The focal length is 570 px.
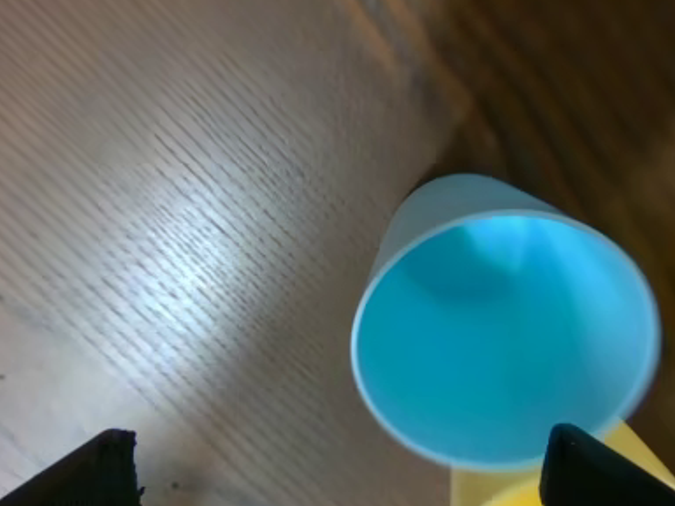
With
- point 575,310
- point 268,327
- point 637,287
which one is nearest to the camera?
point 637,287

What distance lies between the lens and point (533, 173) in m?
0.213

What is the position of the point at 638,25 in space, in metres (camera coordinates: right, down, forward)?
(0.102, -0.077, 0.193)

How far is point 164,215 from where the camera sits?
0.753 ft

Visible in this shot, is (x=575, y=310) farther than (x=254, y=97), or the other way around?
(x=254, y=97)

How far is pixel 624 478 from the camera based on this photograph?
67 mm

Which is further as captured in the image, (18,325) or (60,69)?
(18,325)

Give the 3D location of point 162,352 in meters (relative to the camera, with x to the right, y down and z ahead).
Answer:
(-0.078, 0.044, 0.253)

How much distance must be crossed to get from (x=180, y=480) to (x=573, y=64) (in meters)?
0.252

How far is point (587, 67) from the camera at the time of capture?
199 millimetres

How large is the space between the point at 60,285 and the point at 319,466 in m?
0.143

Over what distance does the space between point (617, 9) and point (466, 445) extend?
0.151m

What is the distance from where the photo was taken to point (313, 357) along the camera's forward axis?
0.814ft

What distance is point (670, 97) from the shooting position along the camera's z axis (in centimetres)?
20.1

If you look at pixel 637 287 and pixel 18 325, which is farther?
pixel 18 325

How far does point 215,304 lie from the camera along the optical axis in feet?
0.796

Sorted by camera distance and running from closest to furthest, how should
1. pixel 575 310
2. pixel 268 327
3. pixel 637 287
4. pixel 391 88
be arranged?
pixel 637 287
pixel 575 310
pixel 391 88
pixel 268 327

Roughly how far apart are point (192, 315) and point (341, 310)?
0.212ft

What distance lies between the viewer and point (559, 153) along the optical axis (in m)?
0.210

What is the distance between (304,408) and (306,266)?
70 mm

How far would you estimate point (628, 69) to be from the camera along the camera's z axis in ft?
0.652

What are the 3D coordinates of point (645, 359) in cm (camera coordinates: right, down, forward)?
(7.8, 2.7, 14.5)

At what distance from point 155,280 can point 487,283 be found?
0.137 meters
